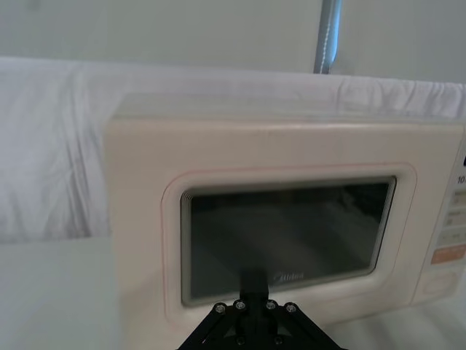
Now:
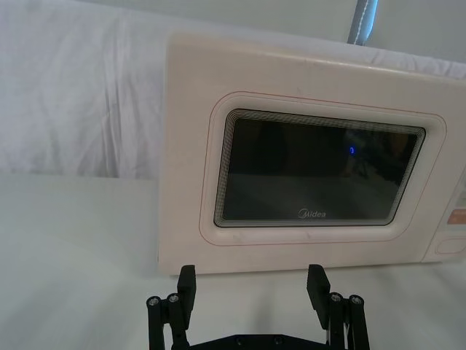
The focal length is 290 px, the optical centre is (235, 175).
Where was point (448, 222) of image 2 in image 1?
[432, 262]
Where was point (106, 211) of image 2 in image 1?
[72, 283]
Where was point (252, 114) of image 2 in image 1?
[208, 191]
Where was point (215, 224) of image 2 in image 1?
[184, 305]
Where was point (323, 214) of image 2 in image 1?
[301, 275]
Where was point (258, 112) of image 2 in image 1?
[215, 188]
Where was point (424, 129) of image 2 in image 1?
[394, 177]
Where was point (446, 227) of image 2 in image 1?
[430, 267]
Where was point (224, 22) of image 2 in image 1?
[189, 59]
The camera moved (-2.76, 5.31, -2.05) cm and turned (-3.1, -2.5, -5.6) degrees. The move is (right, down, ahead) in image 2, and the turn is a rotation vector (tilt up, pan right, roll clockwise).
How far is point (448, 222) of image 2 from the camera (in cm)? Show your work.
In image 1: (432, 262)
Lens distortion: small
With the camera's turn undone = (432, 262) rotated by (3.1, 2.5, 5.6) degrees = (439, 267)
Disparity in y = 267 − 222 = 45 px
Pixels from centre = 267 − 175 = 92 px
Depth = (focal length × move down − pixels from centre × move ahead) / disparity = (290 × 5.31 − 92 × (-2.05)) / 45 = (1539.9 − (-188.6)) / 45 = 1728.5 / 45 = 38.4 cm
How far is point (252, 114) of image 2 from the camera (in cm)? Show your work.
In image 1: (208, 191)
Lens distortion: small
With the camera's turn undone = (208, 191) rotated by (3.1, 2.5, 5.6) degrees = (220, 173)
Disparity in y = 173 − 114 = 59 px
Pixels from centre = 173 − 175 = -2 px
Depth = (focal length × move down − pixels from centre × move ahead) / disparity = (290 × 5.31 − (-2) × (-2.05)) / 59 = (1539.9 − 4.1) / 59 = 1535.8 / 59 = 26.0 cm
